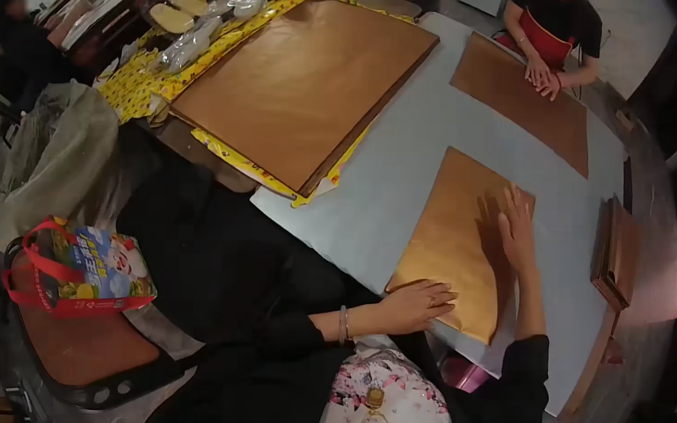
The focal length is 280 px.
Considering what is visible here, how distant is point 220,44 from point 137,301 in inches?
30.15

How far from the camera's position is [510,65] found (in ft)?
2.368

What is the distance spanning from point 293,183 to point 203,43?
1.902ft

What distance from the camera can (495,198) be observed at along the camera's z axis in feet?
1.829

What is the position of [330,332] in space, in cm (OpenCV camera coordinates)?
(-0.8, 18.5, 39.9)

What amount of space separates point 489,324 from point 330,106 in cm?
57.6

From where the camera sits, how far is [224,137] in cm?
60.6

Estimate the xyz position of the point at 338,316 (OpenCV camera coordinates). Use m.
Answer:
(0.002, 0.161, 0.408)

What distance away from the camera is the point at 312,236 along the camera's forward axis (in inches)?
20.97

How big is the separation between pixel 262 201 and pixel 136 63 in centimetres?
90.5

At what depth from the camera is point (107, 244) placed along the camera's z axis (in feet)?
1.503

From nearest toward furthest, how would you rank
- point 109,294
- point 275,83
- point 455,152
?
point 109,294
point 455,152
point 275,83

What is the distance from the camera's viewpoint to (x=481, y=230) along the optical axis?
20.99 inches

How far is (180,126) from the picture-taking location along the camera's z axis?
63.4 centimetres

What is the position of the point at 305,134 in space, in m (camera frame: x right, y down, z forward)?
(-0.070, -0.169, 0.590)

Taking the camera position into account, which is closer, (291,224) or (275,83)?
(291,224)

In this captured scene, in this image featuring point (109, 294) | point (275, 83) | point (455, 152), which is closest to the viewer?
point (109, 294)

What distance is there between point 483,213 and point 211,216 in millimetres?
603

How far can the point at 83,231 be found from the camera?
0.407 m

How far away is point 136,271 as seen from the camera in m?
0.499

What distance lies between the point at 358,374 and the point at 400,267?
10.49 inches

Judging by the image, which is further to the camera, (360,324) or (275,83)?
(275,83)
